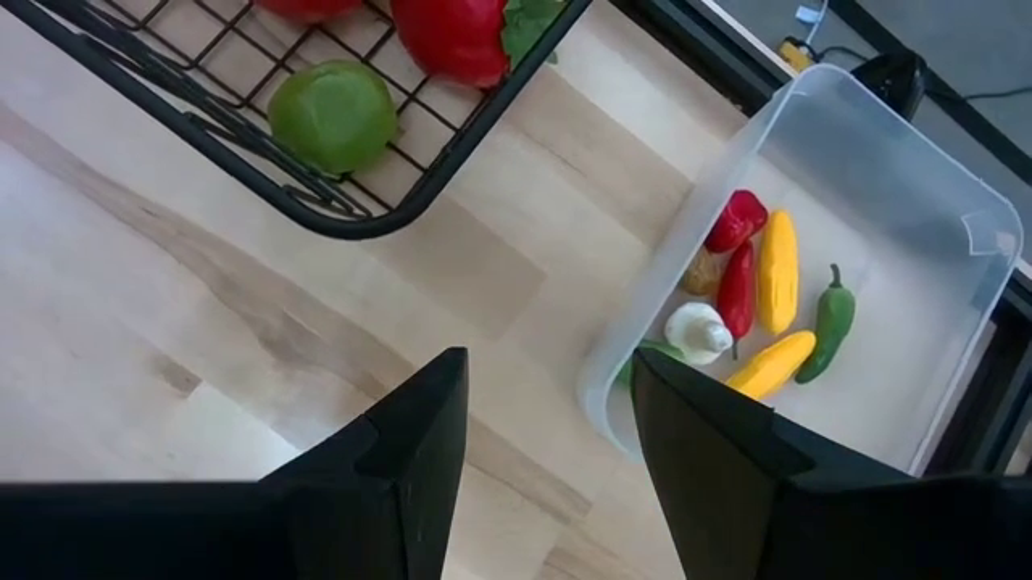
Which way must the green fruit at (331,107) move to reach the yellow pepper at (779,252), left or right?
right

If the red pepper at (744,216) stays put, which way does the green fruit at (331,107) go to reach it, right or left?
right

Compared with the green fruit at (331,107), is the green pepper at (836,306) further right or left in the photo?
right

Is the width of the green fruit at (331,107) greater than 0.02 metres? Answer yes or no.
Yes

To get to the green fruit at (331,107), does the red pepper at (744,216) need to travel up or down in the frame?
up

